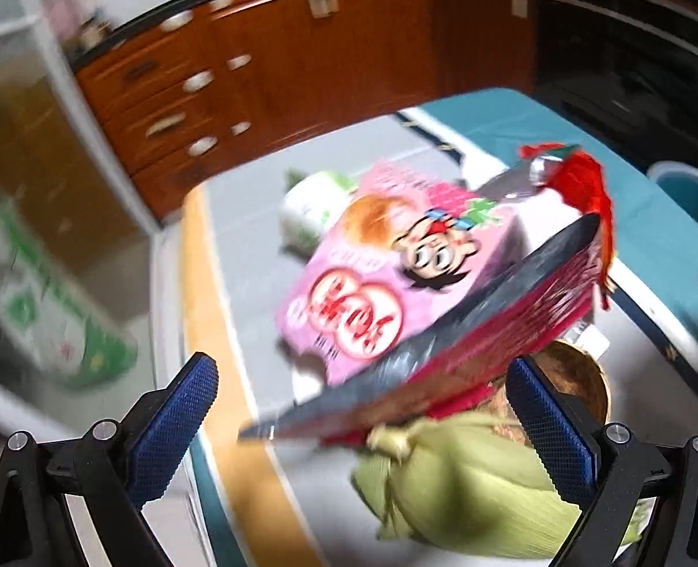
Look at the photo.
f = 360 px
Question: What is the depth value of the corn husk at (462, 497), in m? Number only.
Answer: 0.147

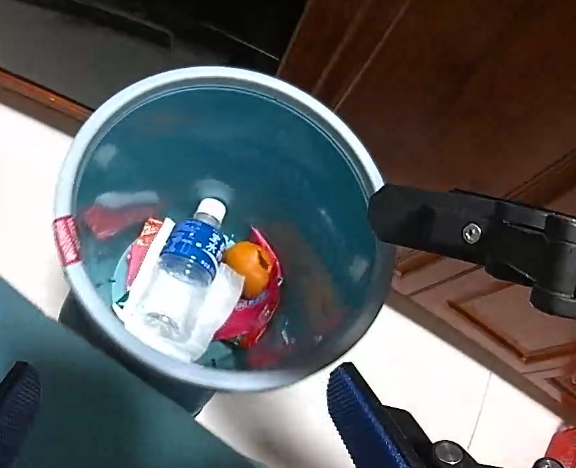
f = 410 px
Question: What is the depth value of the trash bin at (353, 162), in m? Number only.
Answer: 0.322

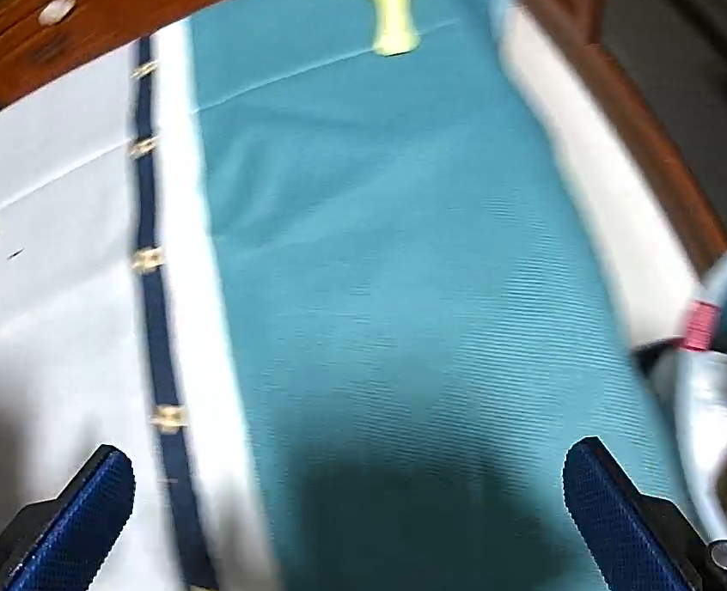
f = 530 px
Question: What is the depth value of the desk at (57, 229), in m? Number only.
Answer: 0.306

